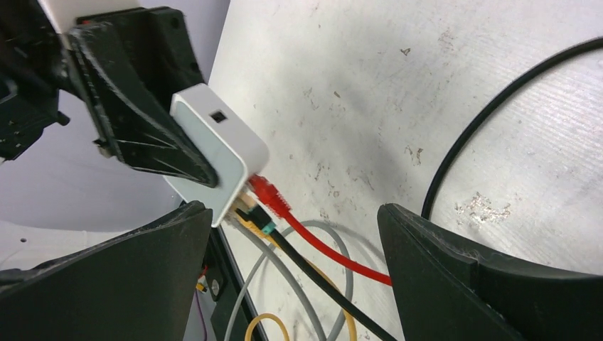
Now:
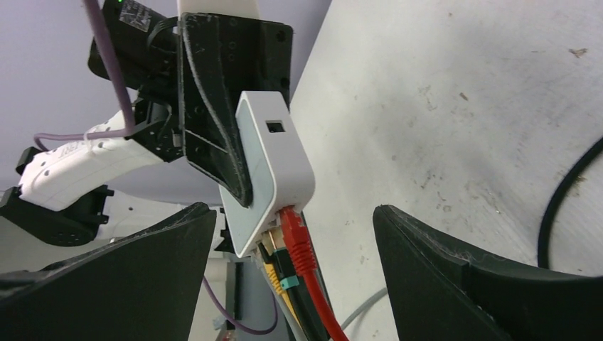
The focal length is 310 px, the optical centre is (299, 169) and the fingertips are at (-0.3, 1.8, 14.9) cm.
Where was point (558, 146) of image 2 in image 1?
[403, 126]
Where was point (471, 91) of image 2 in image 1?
[341, 89]
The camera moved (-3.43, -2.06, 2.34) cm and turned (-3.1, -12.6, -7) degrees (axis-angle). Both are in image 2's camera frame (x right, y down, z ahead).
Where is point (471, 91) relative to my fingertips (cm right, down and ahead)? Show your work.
Same point in image 1: (341, 89)
Lens distortion: small
With the camera's turn undone = (341, 89) rotated by (3.1, 12.6, 7) degrees = (426, 76)
Parallax in x = 426 − 471 = -45 px
Pixels from centre = 426 − 299 = 127 px
Depth = (focal length × move right − pixels from centre × move ahead) ÷ parallax = (310 × (-3.43) − 127 × 2.34) ÷ (-45) = (-1063.3 − 297.18) ÷ (-45) = -1360.48 ÷ (-45) = 30.2 cm
Right of the camera ≈ 16.9 cm
Down from the camera ≈ -7.7 cm
Offset = (right, down, depth) − fingertips = (16.9, -7.7, 30.2) − (-0.3, 1.8, 14.9) = (17.2, -9.5, 15.3) cm
Is that point where the fingertips would close? no
